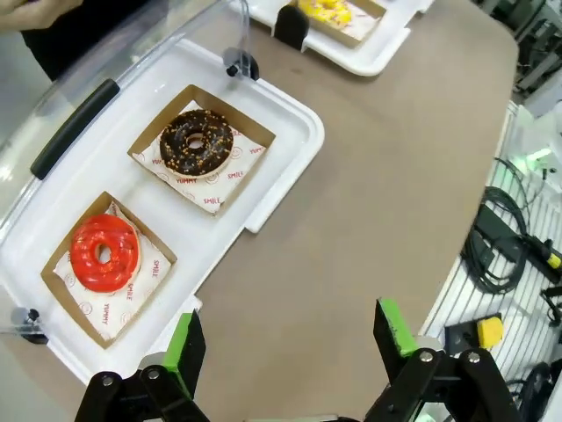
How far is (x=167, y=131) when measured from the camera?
1.238 ft

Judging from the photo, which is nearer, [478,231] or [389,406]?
[389,406]

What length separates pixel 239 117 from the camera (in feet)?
1.293

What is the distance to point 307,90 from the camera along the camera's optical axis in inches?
17.74

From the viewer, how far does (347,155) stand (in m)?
0.430

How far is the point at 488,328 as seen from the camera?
0.499 metres

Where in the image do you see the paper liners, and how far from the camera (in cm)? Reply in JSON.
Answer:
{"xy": [219, 189], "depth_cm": 39.0}

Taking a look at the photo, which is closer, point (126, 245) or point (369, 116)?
point (126, 245)

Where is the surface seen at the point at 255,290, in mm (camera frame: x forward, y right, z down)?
(373, -30, 90)

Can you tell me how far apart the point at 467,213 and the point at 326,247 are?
23.8 centimetres

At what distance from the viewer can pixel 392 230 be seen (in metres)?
0.411

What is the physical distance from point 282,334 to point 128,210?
0.234 m

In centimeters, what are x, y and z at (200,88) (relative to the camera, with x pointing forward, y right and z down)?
(42.0, -11.4, -18.1)

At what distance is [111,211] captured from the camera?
357 mm

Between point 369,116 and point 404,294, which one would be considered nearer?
point 404,294

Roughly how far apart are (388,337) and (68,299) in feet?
1.225

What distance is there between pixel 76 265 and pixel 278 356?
0.263 meters

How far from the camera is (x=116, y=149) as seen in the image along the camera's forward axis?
0.390m
